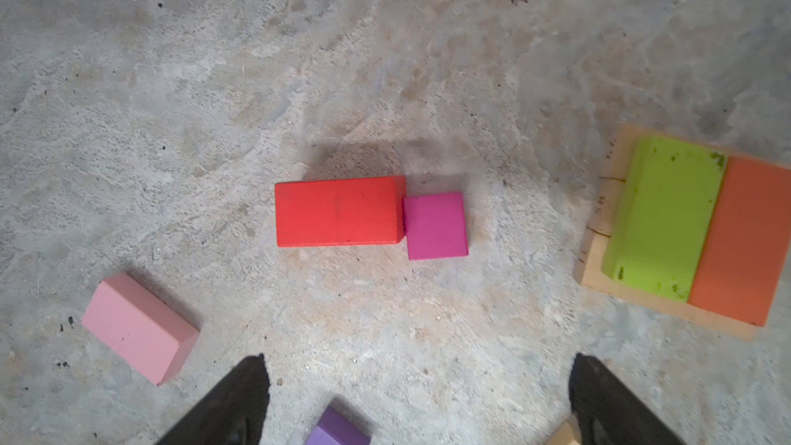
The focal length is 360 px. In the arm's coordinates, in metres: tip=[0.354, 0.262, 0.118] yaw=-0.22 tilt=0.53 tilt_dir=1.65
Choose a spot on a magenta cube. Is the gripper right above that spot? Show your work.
Magenta cube: at (433, 213)
Spot straight below the gripper: (446, 278)
Gap right in the picture ≈ -0.005 m
Gap up in the picture ≈ 0.033 m
Picture right, in the arm's axes = (cos(yaw), sin(yaw)) = (cos(-0.22), sin(-0.22)) = (0.976, -0.218)
Picture up, in the arm's axes = (-sin(yaw), cos(yaw)) = (0.218, 0.976)
Move = gap right * picture right + gap up * picture up = -0.005 * (0.976, -0.218) + 0.033 * (0.218, 0.976) = (0.002, 0.033) m
Target = tip + move = (0.354, 0.262) + (0.002, 0.033) = (0.356, 0.295) m
Distance to move = sqrt(0.002^2 + 0.033^2) = 0.033 m
Lined up (within 0.02 m)? 0.033 >= 0.02, so no
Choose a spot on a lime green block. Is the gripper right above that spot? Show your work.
Lime green block: at (664, 213)
Spot straight below the gripper: (446, 278)
Gap right in the picture ≈ 0.093 m
Gap up in the picture ≈ 0.035 m
Picture right, in the arm's axes = (cos(yaw), sin(yaw)) = (cos(-0.22), sin(-0.22)) = (0.976, -0.218)
Picture up, in the arm's axes = (-sin(yaw), cos(yaw)) = (0.218, 0.976)
Move = gap right * picture right + gap up * picture up = 0.093 * (0.976, -0.218) + 0.035 * (0.218, 0.976) = (0.098, 0.014) m
Target = tip + move = (0.354, 0.262) + (0.098, 0.014) = (0.452, 0.276) m
Distance to move = sqrt(0.098^2 + 0.014^2) = 0.099 m
Lined up (within 0.02 m)? 0.099 >= 0.02, so no
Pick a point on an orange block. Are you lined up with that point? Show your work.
Orange block: at (761, 191)
Spot straight below the gripper: (446, 278)
Gap right in the picture ≈ 0.128 m
Gap up in the picture ≈ 0.044 m
Picture right, in the arm's axes = (cos(yaw), sin(yaw)) = (cos(-0.22), sin(-0.22)) = (0.976, -0.218)
Picture up, in the arm's axes = (-sin(yaw), cos(yaw)) = (0.218, 0.976)
Move = gap right * picture right + gap up * picture up = 0.128 * (0.976, -0.218) + 0.044 * (0.218, 0.976) = (0.135, 0.015) m
Target = tip + move = (0.354, 0.262) + (0.135, 0.015) = (0.489, 0.277) m
Distance to move = sqrt(0.135^2 + 0.015^2) = 0.136 m
Lined up (within 0.02 m)? 0.136 >= 0.02, so no
